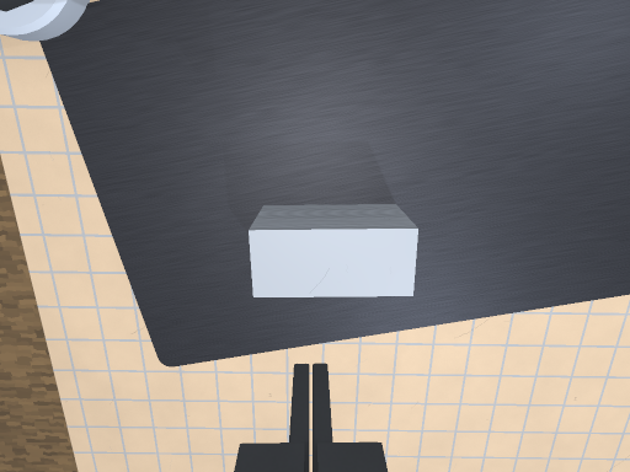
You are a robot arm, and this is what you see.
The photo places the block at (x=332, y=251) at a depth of 20.6 centimeters.
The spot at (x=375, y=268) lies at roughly 21.0 centimeters from the camera.
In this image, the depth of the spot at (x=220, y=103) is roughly 24.0 centimeters.
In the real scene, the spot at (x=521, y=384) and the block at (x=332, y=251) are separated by 22.4 centimeters, point to point.
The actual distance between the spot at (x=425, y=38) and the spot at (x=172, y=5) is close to 15.6 centimeters.
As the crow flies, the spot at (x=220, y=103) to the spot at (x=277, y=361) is 20.3 centimeters.
